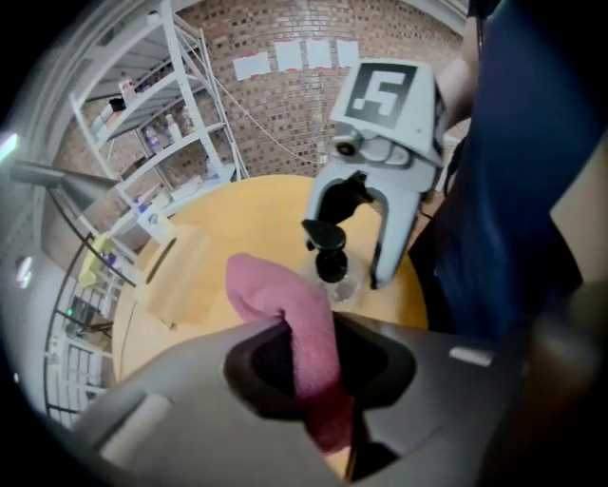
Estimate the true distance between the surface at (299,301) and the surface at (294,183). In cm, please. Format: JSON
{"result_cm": 47.4}

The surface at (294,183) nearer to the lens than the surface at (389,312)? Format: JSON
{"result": false}

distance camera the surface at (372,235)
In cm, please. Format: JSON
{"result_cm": 30.3}

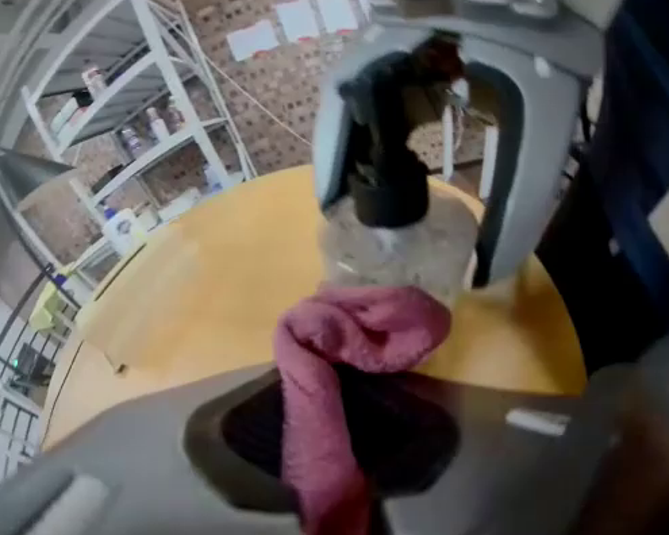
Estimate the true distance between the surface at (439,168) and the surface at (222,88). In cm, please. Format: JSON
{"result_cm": 184.6}

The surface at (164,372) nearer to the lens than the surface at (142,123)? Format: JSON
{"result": true}

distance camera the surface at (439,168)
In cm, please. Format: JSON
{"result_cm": 165.4}

